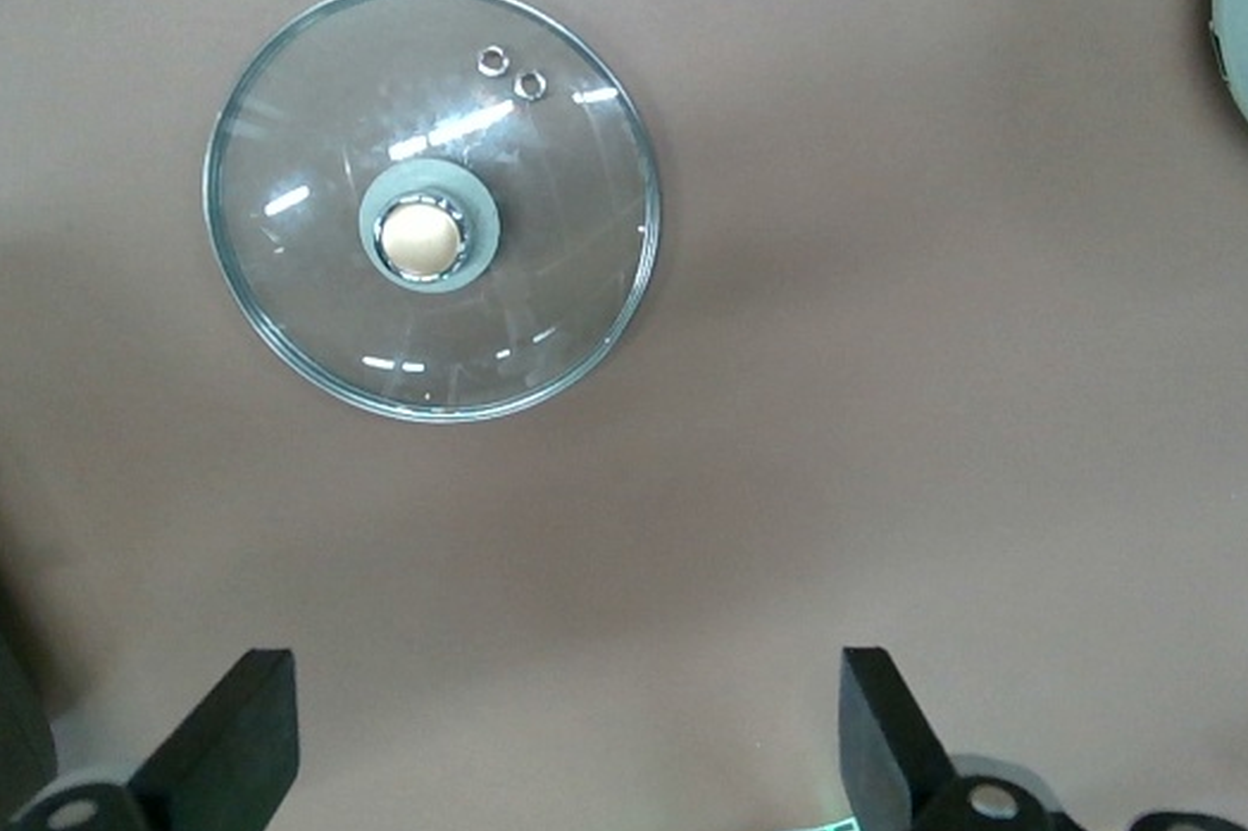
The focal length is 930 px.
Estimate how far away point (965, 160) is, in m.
0.50
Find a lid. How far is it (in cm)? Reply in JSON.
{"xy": [429, 232], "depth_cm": 43.8}
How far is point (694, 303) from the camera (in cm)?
52.1
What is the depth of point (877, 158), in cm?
49.9
